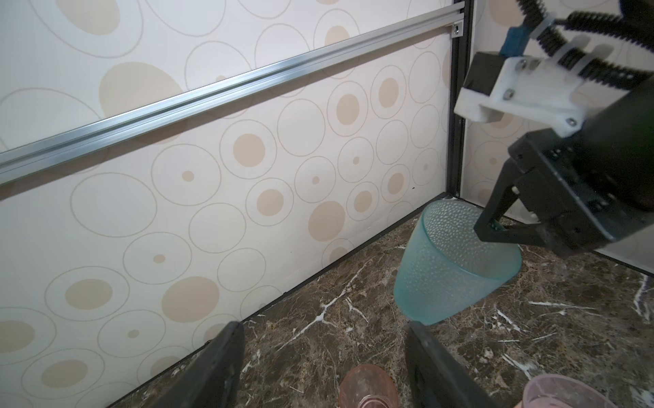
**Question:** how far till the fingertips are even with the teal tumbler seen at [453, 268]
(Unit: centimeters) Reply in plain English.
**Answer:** The approach-axis offset between the TCP and the teal tumbler seen at [453, 268] is 8.0 cm.

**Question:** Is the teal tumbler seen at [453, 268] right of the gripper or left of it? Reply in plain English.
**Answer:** Measured against the claw, the teal tumbler seen at [453, 268] lies right.

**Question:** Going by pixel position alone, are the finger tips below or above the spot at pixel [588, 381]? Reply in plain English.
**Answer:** The finger tips appear above the spot at pixel [588, 381] in the picture.

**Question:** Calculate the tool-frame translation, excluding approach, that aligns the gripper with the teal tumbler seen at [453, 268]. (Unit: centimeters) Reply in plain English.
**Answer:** The alignment correction needed for the teal tumbler seen at [453, 268] in the gripper frame is 10.5 cm to the right and 3.8 cm down.

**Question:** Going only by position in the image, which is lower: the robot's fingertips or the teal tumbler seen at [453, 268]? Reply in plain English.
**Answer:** The robot's fingertips are lower in the image.

